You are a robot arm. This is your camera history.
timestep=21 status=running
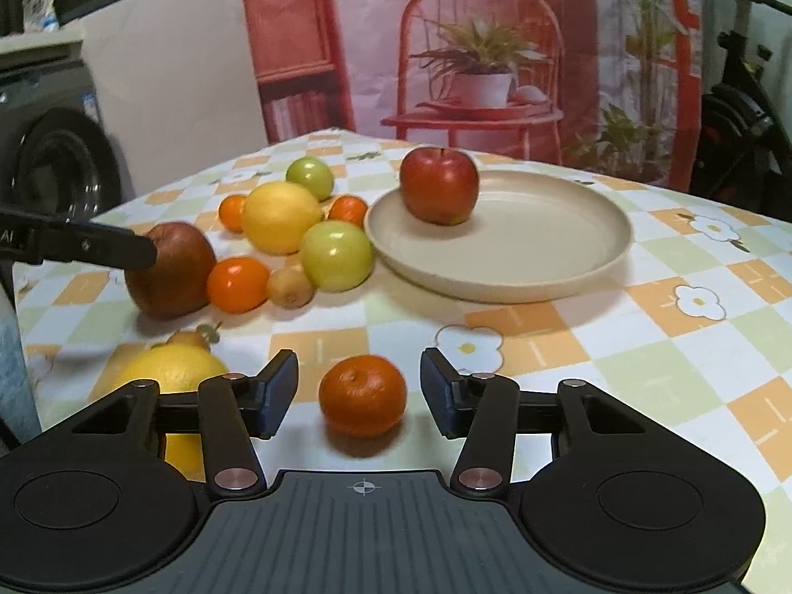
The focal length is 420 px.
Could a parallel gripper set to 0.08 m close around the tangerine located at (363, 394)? Yes
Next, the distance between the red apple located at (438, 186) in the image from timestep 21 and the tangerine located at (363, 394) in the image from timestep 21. roughly 0.187 m
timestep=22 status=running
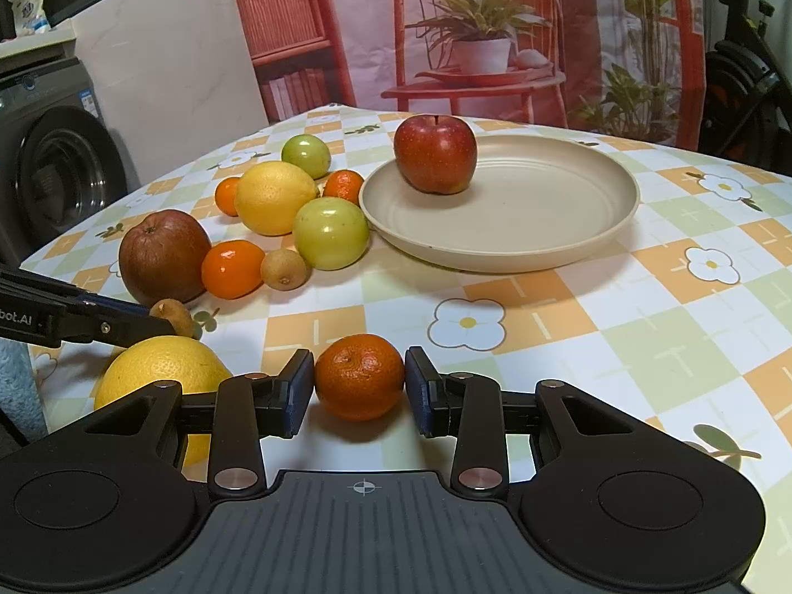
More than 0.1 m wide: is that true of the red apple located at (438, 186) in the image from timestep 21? No
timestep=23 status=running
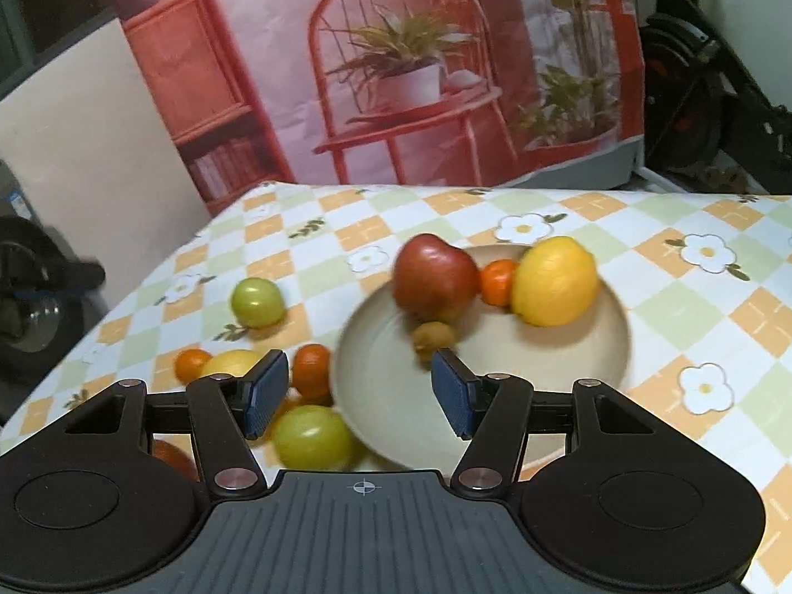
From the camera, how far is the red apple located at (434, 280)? 0.271 m.
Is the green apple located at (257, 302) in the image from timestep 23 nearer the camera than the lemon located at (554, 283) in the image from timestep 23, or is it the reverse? the lemon
